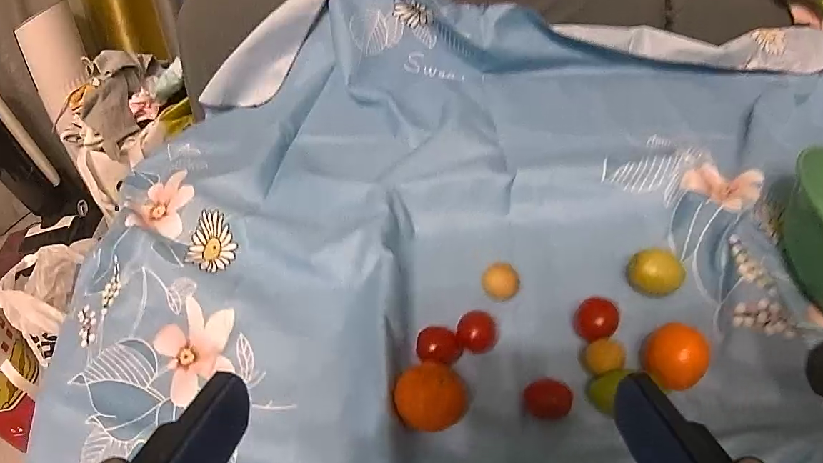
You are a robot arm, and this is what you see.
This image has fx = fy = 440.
| point-to-point distance the small tan round fruit at pixel (500, 279)–the light blue flowered cloth at pixel (389, 140) | 23 cm |
| true width of the round orange at pixel (429, 395) | 4 cm |
| depth reading for the round orange at pixel (429, 395) | 23 cm |
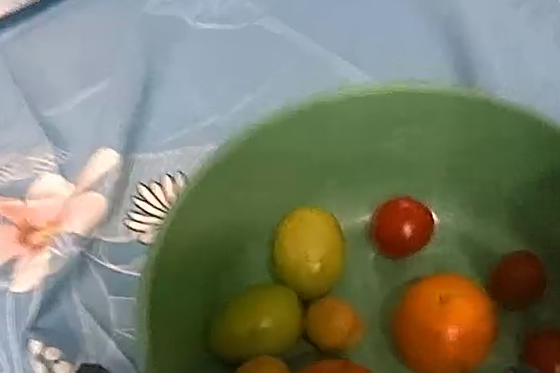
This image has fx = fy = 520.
| true width of the tomato at pixel (402, 225) | 3 cm |
| depth reading for the tomato at pixel (402, 225) | 25 cm |
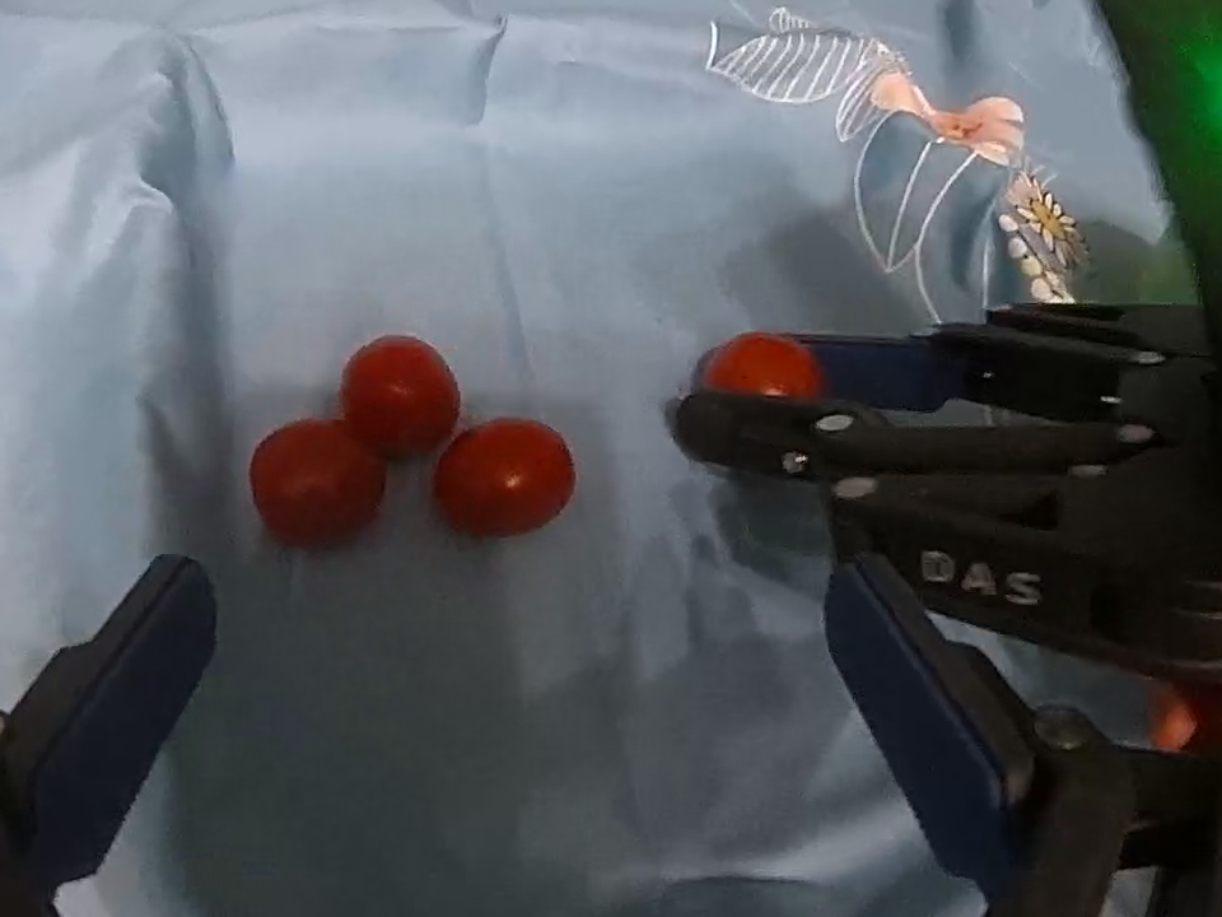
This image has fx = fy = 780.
| true width of the red fruit at pixel (503, 478) | 3 cm |
| depth reading for the blue cloth at pixel (306, 28) | 22 cm |
